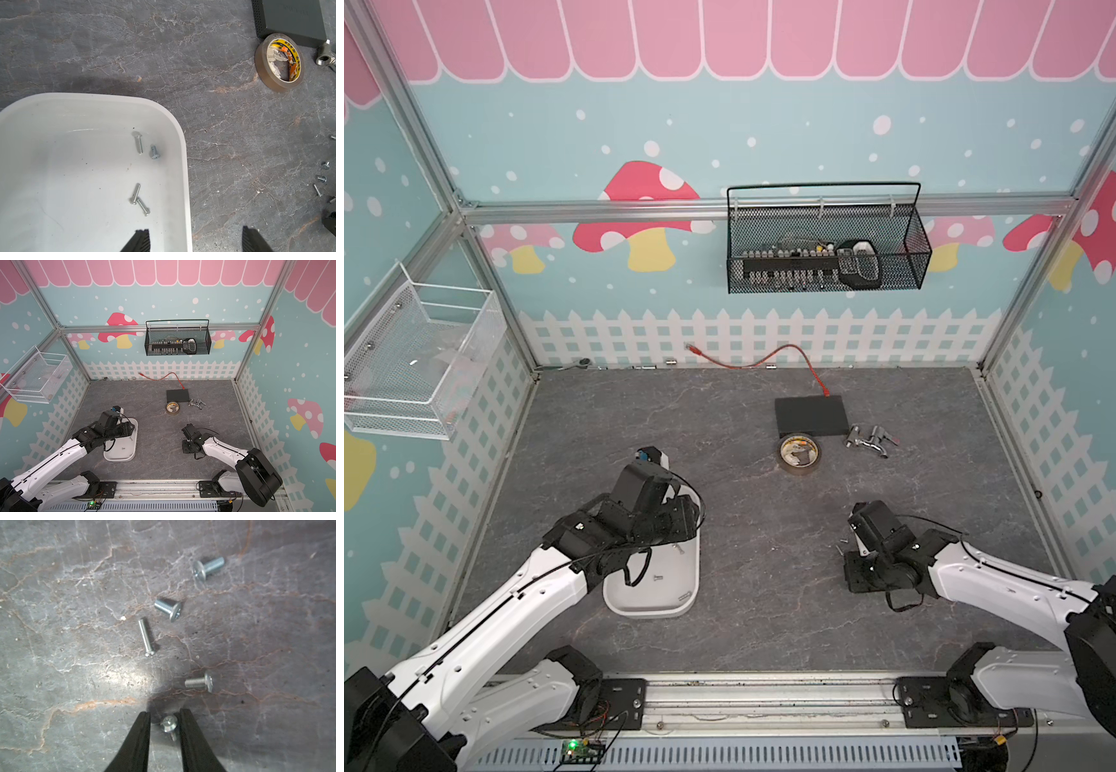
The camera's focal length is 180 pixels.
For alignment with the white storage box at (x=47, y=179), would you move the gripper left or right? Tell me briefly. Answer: Left!
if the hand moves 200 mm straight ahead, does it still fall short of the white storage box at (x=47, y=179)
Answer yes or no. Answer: no
